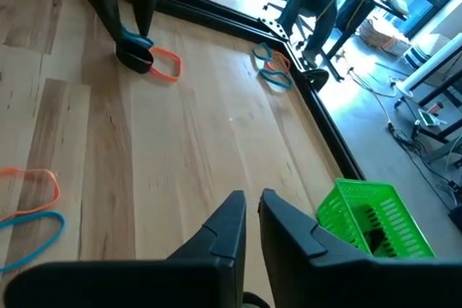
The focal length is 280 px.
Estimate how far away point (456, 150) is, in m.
2.66
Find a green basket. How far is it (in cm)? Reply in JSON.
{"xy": [362, 209], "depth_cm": 38.6}
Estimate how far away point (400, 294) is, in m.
0.04
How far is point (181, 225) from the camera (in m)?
0.27
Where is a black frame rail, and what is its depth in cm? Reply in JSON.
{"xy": [211, 20], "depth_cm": 52.4}
